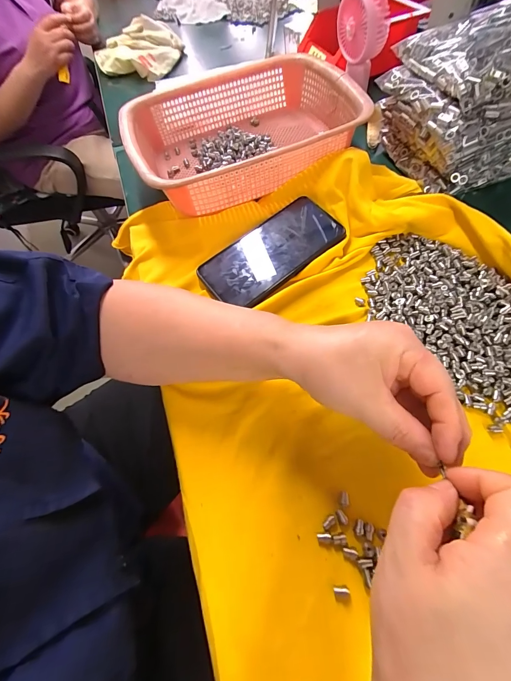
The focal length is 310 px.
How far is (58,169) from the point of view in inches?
34.65

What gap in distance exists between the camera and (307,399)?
0.28 m

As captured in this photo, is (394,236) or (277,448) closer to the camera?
(277,448)

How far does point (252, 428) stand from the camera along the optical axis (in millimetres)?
278

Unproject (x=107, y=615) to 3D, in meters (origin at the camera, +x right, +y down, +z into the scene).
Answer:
(-0.092, 0.173, 0.227)

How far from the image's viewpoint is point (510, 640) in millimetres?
120

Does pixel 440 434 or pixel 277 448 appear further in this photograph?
pixel 277 448

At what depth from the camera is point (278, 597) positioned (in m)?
0.23

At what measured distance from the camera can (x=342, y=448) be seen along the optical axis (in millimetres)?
264

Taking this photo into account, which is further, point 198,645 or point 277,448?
point 198,645

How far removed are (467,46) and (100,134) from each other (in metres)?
0.99

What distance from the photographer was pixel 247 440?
0.900 feet

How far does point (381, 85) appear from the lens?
0.35m

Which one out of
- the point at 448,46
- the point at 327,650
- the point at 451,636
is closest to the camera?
the point at 451,636

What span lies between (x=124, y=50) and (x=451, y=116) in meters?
0.69

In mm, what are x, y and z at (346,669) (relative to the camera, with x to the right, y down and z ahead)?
(58, 197, 209)

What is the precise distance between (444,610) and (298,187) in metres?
0.38

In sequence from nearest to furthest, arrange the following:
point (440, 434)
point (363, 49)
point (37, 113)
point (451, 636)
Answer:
point (451, 636), point (440, 434), point (363, 49), point (37, 113)

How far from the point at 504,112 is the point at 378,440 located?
0.34 m

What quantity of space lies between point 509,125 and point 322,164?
0.619ft

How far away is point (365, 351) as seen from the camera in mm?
186

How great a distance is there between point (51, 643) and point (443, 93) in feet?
1.74

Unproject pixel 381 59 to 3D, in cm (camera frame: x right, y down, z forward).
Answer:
(18.0, -39.8, 39.1)
